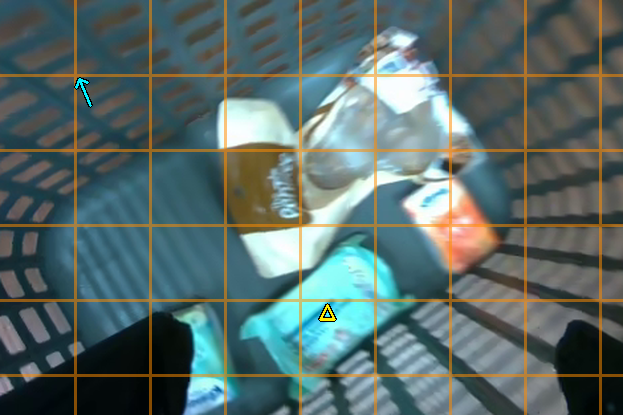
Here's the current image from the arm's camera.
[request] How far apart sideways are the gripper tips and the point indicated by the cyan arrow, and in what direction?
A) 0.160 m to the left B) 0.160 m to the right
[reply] A
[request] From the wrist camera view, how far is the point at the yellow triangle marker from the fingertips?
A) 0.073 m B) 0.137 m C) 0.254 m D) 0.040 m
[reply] C
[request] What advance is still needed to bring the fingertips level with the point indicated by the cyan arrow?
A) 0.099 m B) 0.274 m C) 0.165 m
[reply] C
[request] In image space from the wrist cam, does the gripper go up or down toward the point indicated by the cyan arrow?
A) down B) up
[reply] B
